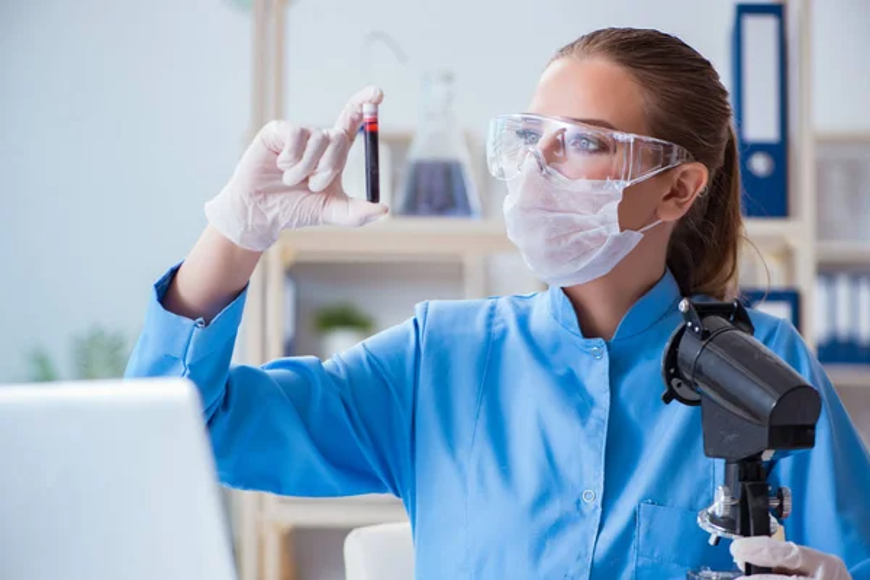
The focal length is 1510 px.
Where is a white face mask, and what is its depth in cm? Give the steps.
Location: (567, 225)
Edges: (508, 190), (624, 257)
Span in pixels = √((624 − 508)² + (257 − 190)²) = 134 px
True span ≈ 11.5 cm
Distance = focal length × true span / span in pixels = 1510 × 11.5 / 134 = 129.6 cm
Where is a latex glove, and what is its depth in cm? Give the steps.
Location: (293, 181)
Edges: (219, 231), (382, 99)
Span in pixels = √((382 − 219)² + (231 − 99)²) = 210 px
True span ≈ 16.9 cm
Distance = focal length × true span / span in pixels = 1510 × 16.9 / 210 = 121.5 cm
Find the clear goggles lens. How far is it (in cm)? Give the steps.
Location: (576, 150)
Edges: (487, 141), (690, 160)
Span in pixels = √((690 − 487)² + (160 − 141)²) = 204 px
True span ≈ 17.3 cm
Distance = focal length × true span / span in pixels = 1510 × 17.3 / 204 = 128.1 cm
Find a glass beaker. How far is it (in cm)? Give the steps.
Location: (438, 158)
Edges: (438, 71), (438, 215)
Span in pixels = 215 − 71 = 144 px
True span ≈ 20.3 cm
Distance = focal length × true span / span in pixels = 1510 × 20.3 / 144 = 212.9 cm
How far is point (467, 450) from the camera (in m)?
1.275
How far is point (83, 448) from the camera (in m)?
0.801
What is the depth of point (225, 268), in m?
1.190
